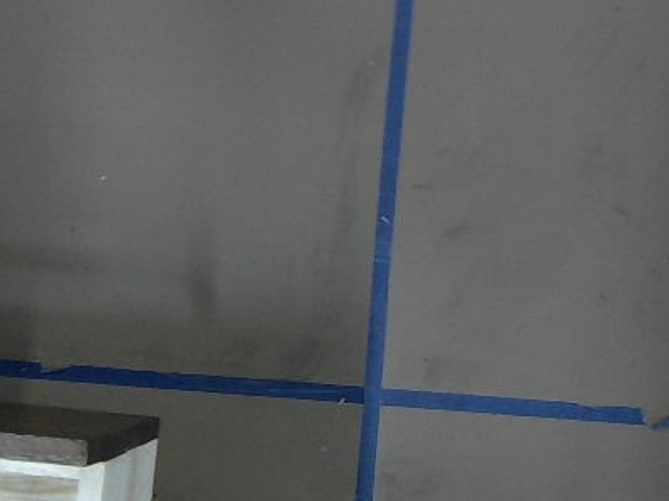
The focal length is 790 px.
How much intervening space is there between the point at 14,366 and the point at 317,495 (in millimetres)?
188

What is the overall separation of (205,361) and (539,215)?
206 mm

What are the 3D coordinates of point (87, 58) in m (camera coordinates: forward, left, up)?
(0.457, 0.136, 0.106)

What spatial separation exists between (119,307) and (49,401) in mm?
68

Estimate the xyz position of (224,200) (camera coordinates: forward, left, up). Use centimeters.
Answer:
(45.1, 6.1, 2.8)

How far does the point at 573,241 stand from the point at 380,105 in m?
0.131

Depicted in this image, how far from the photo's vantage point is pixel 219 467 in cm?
45.1

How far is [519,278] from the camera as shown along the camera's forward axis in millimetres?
436

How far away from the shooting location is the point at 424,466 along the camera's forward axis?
44.0cm

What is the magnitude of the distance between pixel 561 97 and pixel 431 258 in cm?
11.4

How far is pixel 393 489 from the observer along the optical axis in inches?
17.39

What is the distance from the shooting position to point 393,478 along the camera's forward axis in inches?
17.39

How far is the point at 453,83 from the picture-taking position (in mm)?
440

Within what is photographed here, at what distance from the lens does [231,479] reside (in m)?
0.450

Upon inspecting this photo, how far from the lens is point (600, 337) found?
0.432m

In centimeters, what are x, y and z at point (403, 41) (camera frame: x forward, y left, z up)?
(44.3, -3.9, 11.5)

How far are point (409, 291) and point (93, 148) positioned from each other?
0.635 feet

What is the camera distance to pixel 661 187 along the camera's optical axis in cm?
42.9
